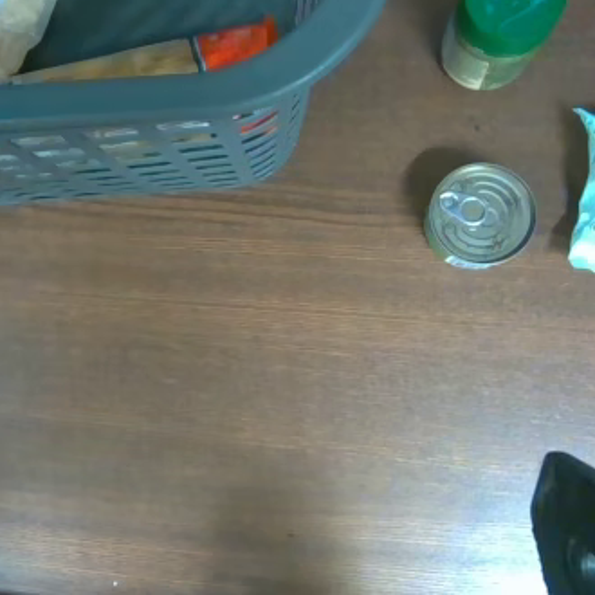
does the gripper need to shift left to line up with the green-lidded jar located at (505, 17)
(A) No
(B) Yes
(A) No
Looking at the gripper, is the tin can located at (482, 213) off to its left or its right?
(A) left
(B) right
(B) right
How far should I advance the hand so its fingertips are level with the green-lidded jar located at (505, 17)?
(A) 4 cm
(B) 17 cm
(C) 8 cm
(D) 35 cm
(D) 35 cm
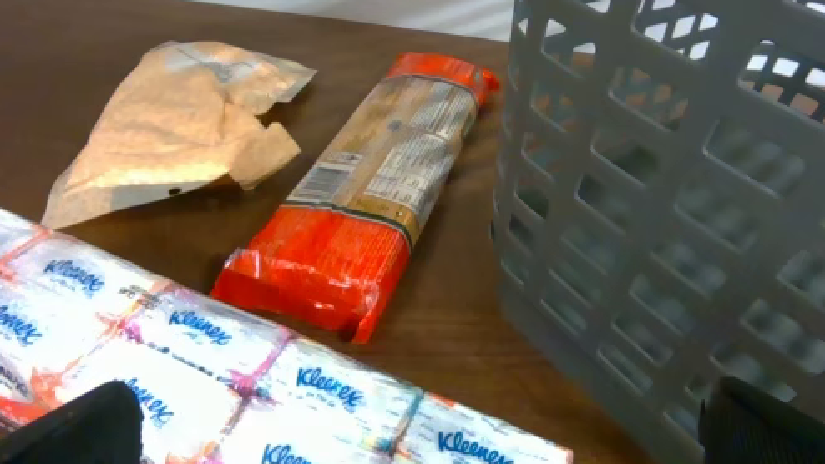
does the gripper need to shift left to line up with the tissue pack located at (239, 386)
(A) Yes
(B) No
(A) Yes
Looking at the gripper, is the red packet located at (364, 194) off to its left or its right?
(A) left
(B) right
(A) left
How far should I advance the hand so its fingertips are level with the red packet located at (364, 194)?
(A) 34 cm
(B) 23 cm
(C) 15 cm
(B) 23 cm
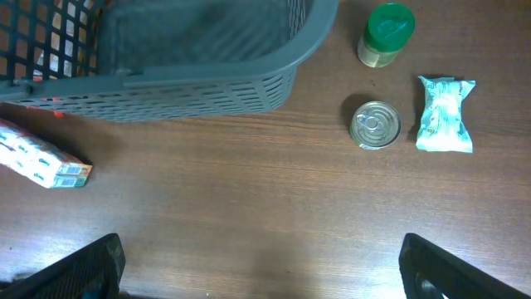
does the gripper need to shift left to line up with the tin can located at (376, 125)
(A) Yes
(B) No
(B) No
Looking at the gripper, is the green-lidded jar located at (382, 35) off to its left or its right?
(A) left
(B) right
(B) right
How far should I advance the hand so its fingertips are level with the green-lidded jar located at (382, 35)?
(A) 17 cm
(B) 36 cm
(B) 36 cm
